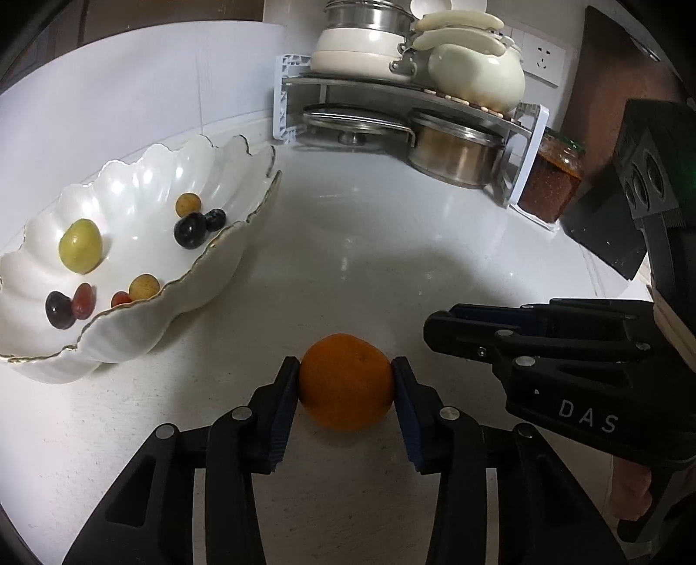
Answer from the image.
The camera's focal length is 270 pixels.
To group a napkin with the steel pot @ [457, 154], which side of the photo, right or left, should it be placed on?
right
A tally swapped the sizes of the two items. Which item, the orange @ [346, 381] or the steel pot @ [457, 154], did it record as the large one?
the orange
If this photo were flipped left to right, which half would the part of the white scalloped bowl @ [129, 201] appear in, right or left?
right
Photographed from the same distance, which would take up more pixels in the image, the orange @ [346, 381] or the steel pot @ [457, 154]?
the steel pot
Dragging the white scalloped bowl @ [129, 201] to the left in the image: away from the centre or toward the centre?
away from the centre
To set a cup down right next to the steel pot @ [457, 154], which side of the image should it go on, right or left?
right
